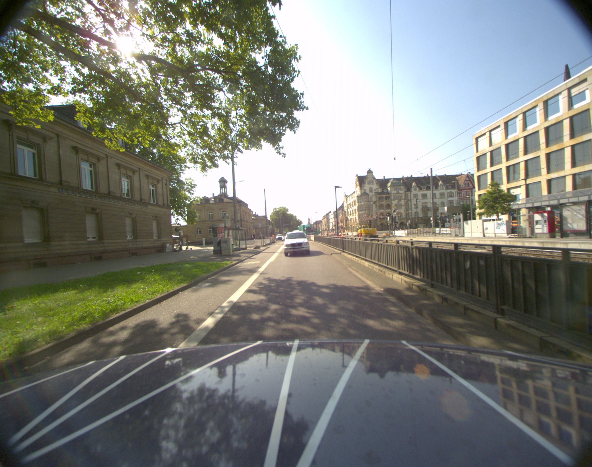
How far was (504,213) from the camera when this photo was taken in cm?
2976

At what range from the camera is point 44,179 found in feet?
42.4

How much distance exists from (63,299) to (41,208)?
1178 centimetres

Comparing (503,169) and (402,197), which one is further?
(402,197)

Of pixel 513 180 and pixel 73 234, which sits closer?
pixel 73 234

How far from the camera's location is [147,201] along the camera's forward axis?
2169cm

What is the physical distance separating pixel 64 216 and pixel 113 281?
1034 centimetres

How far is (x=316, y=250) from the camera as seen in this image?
17.8 metres

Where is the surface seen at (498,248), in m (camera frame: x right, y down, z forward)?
(13.55, 0.83, 13.97)

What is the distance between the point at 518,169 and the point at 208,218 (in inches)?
2417

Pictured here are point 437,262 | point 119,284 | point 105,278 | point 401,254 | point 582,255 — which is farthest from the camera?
point 582,255

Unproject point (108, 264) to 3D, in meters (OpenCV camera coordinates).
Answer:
(-12.98, 1.98, 14.32)

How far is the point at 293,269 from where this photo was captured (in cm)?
946

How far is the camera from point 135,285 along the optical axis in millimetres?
7333

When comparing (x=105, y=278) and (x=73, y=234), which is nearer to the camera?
(x=105, y=278)

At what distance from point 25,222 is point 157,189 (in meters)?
12.1

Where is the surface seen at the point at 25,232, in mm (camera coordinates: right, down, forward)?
(-15725, -220, 12043)

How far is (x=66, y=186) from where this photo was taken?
1396 centimetres

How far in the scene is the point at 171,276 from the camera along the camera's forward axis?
8765mm

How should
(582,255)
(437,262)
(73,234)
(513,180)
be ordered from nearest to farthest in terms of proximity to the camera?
(437,262)
(582,255)
(73,234)
(513,180)

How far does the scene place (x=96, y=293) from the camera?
6411mm

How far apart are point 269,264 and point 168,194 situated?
66.7 feet

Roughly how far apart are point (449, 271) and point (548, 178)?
42.6 metres
